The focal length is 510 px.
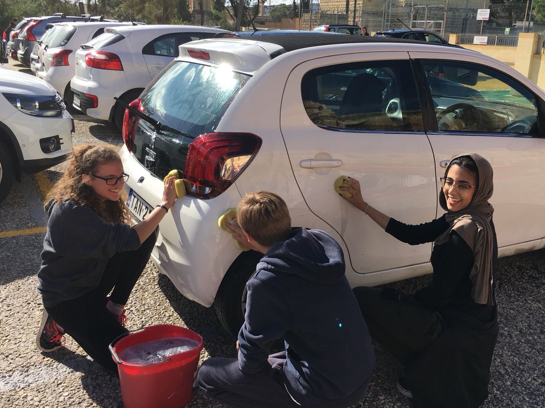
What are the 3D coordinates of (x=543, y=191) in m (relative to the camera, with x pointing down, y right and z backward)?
(-0.09, 1.91, -3.56)

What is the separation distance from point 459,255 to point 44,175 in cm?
542

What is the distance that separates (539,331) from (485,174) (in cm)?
136

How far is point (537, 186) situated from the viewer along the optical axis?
11.5 feet

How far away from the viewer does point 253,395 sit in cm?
225

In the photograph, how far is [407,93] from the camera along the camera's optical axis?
3.10 m

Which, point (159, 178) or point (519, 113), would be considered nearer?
point (159, 178)

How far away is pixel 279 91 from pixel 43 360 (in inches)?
78.1

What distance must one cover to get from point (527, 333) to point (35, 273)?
3467mm

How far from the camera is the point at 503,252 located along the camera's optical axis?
358 cm

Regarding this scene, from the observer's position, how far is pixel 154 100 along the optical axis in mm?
3331

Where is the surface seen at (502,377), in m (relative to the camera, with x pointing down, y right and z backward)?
(0.96, 1.27, -2.80)

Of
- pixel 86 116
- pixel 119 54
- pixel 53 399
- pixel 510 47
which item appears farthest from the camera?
pixel 510 47

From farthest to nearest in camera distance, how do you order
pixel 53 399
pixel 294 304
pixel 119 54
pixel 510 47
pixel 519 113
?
pixel 510 47, pixel 119 54, pixel 519 113, pixel 53 399, pixel 294 304

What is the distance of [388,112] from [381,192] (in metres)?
0.49

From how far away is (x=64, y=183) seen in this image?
2.67 m

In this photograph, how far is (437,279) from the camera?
2561 millimetres

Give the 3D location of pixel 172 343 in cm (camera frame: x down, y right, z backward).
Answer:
(70, -50, -260)

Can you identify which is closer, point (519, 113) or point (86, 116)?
point (519, 113)

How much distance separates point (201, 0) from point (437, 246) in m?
58.1

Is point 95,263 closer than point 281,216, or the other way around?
point 281,216

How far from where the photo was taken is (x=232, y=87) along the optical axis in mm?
2762

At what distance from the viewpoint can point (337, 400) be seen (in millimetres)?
2135
